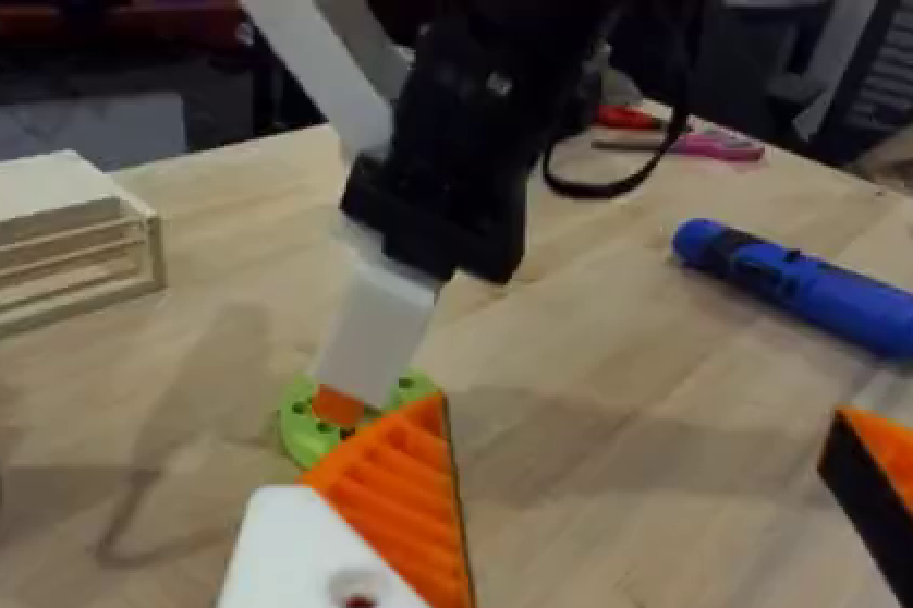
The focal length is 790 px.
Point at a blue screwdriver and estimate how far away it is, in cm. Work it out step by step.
Position in the image: (872, 314)
Edge pixels: (813, 323), (838, 268)
Size in pixels = √((838 − 813)² + (323 − 268)²) = 60 px
Real size ≈ 4.3 cm
Distance = focal length × real size / size in pixels = 790 × 4.3 / 60 = 56.6 cm
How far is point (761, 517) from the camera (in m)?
0.42
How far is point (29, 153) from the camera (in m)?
1.41
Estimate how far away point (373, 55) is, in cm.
29.0
